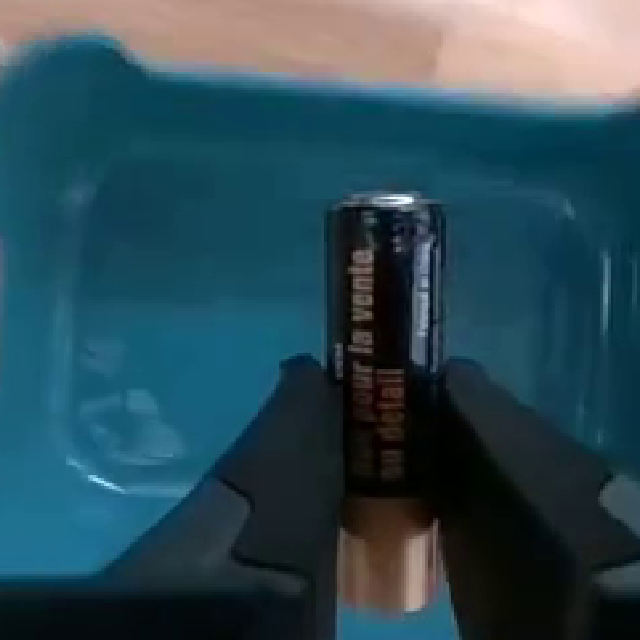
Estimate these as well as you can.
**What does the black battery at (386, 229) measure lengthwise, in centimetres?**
3.2 centimetres.

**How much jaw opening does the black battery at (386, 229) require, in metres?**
0.012 metres.

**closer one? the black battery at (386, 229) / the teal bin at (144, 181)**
The black battery.

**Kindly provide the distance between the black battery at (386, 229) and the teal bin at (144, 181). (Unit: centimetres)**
11.4 centimetres.

